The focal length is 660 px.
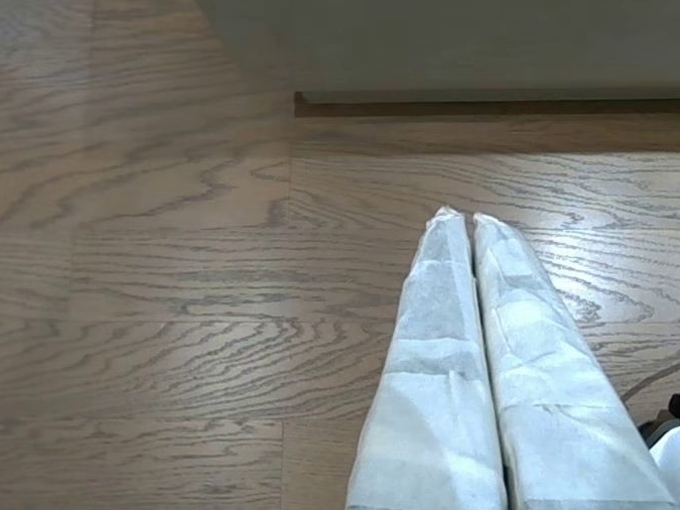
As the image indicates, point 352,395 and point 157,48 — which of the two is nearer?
point 352,395

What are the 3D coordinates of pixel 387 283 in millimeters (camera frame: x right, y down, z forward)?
(66, 40, 894)

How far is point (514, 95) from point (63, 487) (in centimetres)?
78.9

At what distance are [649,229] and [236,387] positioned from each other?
0.60 m

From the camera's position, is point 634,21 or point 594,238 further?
point 594,238

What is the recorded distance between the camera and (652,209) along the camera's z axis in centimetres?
86.7

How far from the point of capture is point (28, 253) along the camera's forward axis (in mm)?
965

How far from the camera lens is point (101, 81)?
1.00 meters

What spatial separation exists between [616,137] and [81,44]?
78.7cm

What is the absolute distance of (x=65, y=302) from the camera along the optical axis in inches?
37.21

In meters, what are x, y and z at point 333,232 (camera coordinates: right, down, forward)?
(-0.007, -0.030, 0.917)

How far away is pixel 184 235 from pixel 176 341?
0.15m

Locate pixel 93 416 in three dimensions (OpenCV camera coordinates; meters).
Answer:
(-0.327, 0.217, 0.911)

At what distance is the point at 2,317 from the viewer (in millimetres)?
952

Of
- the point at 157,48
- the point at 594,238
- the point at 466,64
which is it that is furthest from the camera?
the point at 157,48

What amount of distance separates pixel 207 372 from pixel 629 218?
61.2 cm

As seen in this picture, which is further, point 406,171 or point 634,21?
point 406,171

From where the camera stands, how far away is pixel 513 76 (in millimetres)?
789

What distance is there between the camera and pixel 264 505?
863 millimetres

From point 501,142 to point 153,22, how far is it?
541 mm

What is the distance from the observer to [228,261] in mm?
928

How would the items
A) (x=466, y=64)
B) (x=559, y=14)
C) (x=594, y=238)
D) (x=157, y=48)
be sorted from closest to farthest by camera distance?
(x=559, y=14) → (x=466, y=64) → (x=594, y=238) → (x=157, y=48)

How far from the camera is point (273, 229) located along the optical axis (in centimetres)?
92.9
